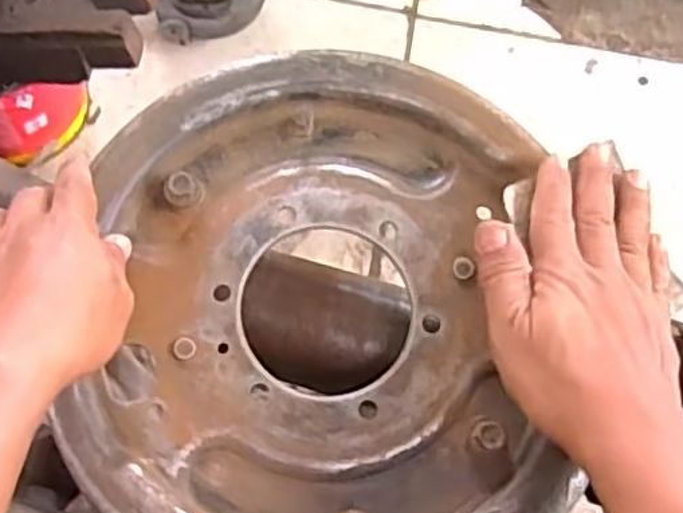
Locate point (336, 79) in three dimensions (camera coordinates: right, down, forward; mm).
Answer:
(-4, -102, 454)

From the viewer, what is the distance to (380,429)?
1.371 ft

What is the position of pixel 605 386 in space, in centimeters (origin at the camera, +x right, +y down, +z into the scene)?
(11.3, 5.5, 36.1)

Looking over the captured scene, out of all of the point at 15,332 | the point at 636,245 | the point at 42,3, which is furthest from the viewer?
the point at 42,3

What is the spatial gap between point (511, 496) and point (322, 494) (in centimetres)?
9.3

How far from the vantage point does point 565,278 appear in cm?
39.6

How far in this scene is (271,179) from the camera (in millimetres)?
450

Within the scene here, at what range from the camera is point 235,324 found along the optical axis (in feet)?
1.40

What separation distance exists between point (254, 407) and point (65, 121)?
1.657 feet

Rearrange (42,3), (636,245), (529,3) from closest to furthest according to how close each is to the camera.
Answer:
(636,245), (42,3), (529,3)

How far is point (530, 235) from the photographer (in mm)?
427

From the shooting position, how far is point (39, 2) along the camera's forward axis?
641mm

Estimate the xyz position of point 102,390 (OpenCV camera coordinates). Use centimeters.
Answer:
(-12.6, 7.0, 41.1)

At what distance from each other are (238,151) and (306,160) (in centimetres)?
4.0

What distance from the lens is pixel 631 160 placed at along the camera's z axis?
0.91 m

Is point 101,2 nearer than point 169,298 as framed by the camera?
No

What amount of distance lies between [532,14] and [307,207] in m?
0.60

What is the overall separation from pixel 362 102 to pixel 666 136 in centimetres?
57.0

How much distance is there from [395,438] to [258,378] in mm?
77

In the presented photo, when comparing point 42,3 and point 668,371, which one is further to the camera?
point 42,3

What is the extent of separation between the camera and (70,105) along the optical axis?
31.36 inches

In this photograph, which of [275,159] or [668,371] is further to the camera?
[275,159]

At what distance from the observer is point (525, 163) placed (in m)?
0.45
